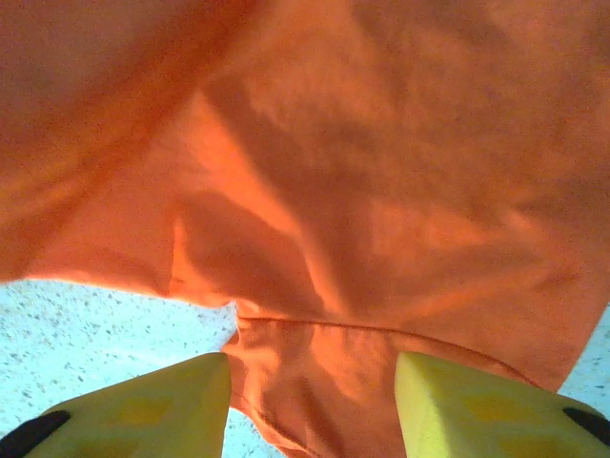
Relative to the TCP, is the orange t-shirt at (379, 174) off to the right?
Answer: yes
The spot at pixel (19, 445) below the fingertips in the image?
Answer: yes
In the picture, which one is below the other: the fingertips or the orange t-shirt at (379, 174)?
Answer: the fingertips
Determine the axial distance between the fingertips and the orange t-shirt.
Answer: about 13.6 cm
